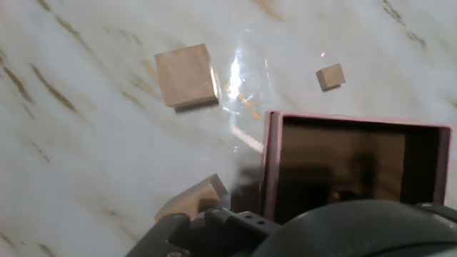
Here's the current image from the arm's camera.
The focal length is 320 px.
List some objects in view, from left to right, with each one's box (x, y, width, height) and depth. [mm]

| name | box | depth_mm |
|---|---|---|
| wooden block | [154, 174, 74, 47] | 291 |
| wooden block | [155, 44, 62, 64] | 295 |
| pink open box | [259, 111, 192, 112] | 340 |
| wooden block | [316, 64, 30, 27] | 320 |

